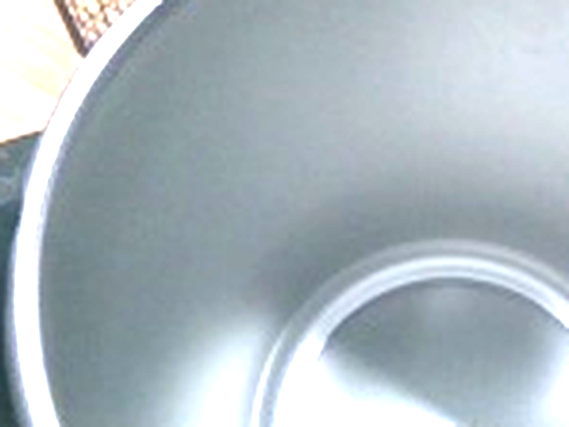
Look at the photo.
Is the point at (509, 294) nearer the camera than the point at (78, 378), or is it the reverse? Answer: point at (78, 378)
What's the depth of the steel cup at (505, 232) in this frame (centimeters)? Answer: 10.7
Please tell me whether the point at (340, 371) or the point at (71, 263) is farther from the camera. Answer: point at (340, 371)
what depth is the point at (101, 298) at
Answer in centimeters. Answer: 8.1
